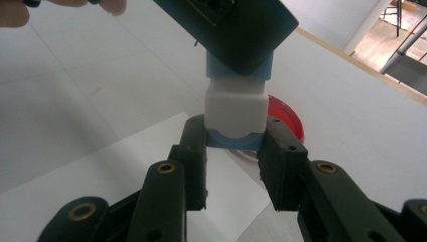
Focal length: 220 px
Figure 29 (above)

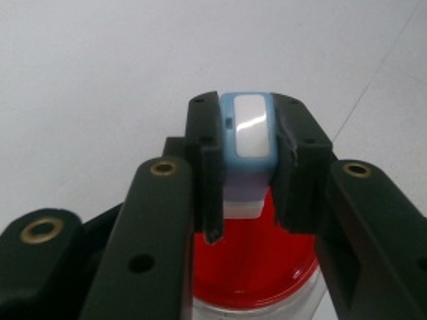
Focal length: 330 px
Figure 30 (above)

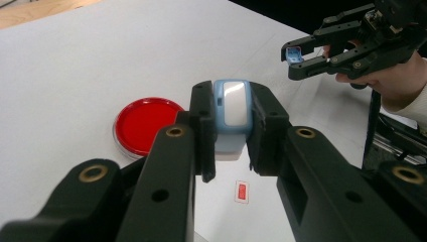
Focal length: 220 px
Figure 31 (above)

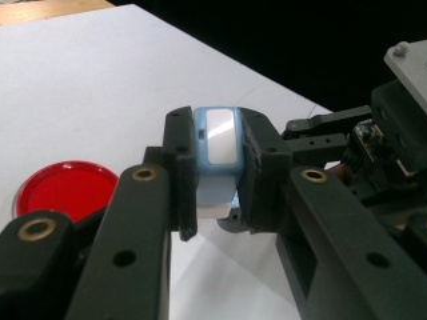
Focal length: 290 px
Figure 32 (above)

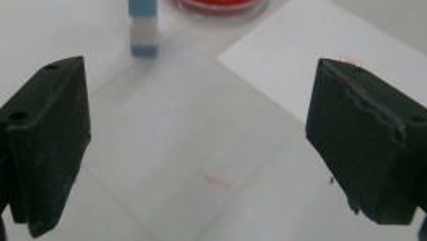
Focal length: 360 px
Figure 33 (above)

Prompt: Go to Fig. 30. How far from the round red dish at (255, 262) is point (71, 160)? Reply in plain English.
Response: Around 99 mm.

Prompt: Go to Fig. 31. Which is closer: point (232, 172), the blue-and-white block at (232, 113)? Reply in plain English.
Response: The closer one is the blue-and-white block at (232, 113).

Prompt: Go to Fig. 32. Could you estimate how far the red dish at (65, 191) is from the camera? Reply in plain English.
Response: 207 mm from the camera.

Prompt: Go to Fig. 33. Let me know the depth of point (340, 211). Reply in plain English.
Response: 174 mm.

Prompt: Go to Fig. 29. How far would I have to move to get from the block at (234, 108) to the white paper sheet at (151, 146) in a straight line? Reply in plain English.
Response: I get 112 mm.

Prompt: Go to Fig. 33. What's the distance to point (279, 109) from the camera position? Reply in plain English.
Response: I'd say 202 mm.

